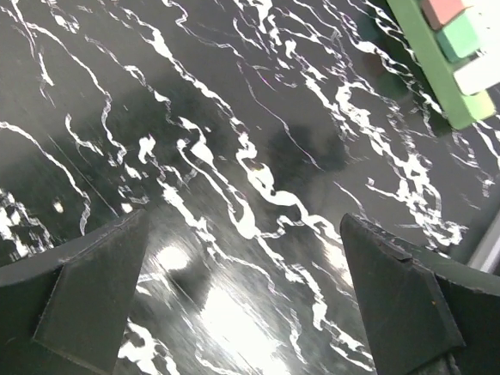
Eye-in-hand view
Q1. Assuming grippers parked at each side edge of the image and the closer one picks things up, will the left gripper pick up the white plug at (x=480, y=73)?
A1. No

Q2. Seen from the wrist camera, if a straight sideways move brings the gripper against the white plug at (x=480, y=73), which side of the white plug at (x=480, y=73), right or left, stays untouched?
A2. Right

